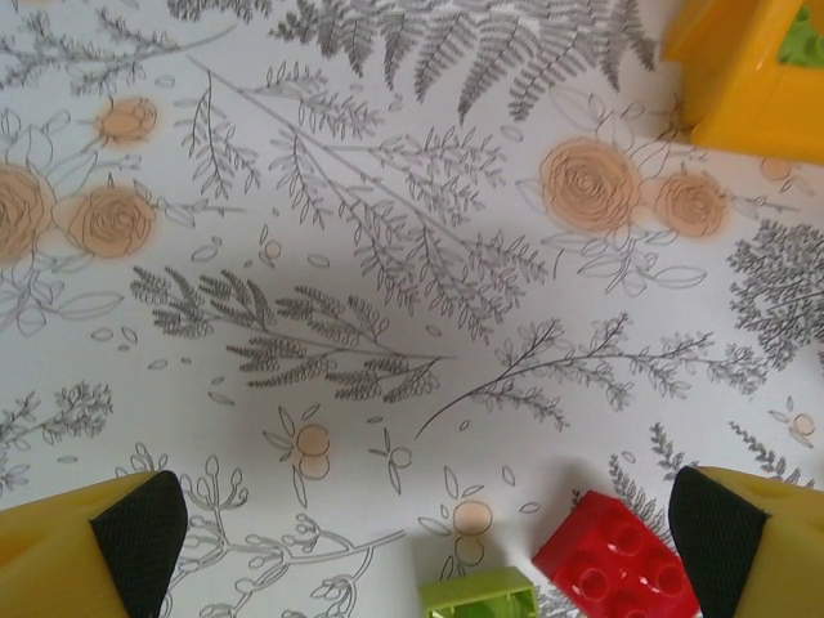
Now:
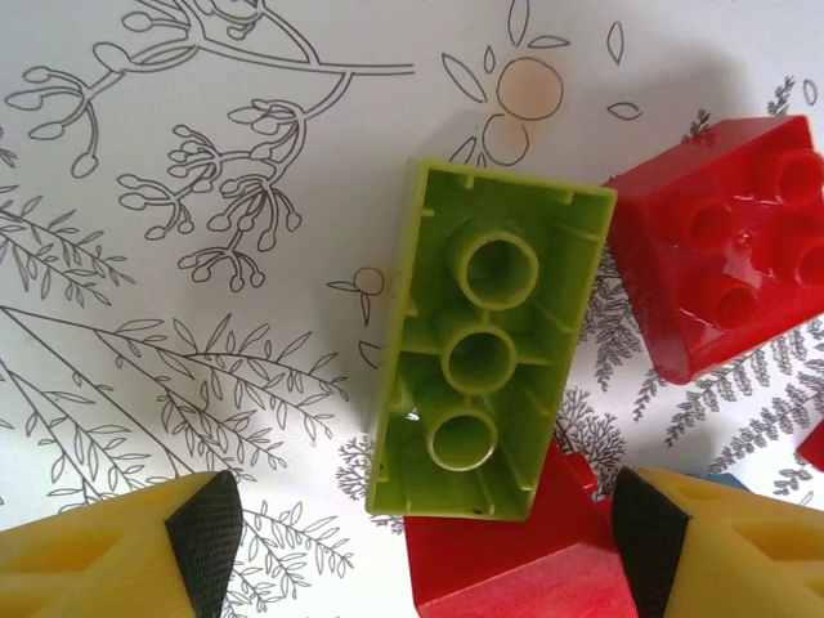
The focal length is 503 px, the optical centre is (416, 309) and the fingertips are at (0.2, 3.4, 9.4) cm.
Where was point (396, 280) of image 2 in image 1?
out of view
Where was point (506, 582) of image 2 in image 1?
out of view
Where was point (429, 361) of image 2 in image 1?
out of view
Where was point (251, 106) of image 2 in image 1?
[322, 585]
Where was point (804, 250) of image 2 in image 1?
[658, 571]
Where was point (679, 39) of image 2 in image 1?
[542, 460]
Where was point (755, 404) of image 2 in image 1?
out of view
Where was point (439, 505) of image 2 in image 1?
out of view
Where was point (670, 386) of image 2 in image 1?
out of view
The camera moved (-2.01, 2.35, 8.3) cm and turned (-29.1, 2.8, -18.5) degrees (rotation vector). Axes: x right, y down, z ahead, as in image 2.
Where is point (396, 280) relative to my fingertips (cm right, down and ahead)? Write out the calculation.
In image 1: out of view, so can't triangulate
Depth ~ 9.6 cm
Right of the camera = (x - centre x) * depth / focal length = (396 - 416) * 9.6 / 503 = -0.4 cm
Down from the camera = (y - centre y) * depth / focal length = (280 - 309) * 9.6 / 503 = -0.6 cm
Offset = (right, down, depth) - fingertips = (-0.4, -0.6, 9.6) - (0.2, 3.4, 9.4) = (-0.6, -4.0, 0.2) cm
Would closing now pinch that exact spot? no
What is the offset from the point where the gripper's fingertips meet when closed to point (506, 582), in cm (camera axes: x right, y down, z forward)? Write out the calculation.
In image 1: out of view, so can't triangulate
Depth ~ 9.2 cm
Right of the camera = (x - centre x) * depth / focal length = (506 - 416) * 9.2 / 503 = 1.6 cm
Down from the camera = (y - centre y) * depth / focal length = (582 - 309) * 9.2 / 503 = 5.0 cm
Offset = (right, down, depth) - fingertips = (1.6, 5.0, 9.2) - (0.2, 3.4, 9.4) = (1.4, 1.6, -0.2) cm
Would closing now pinch that exact spot? maybe
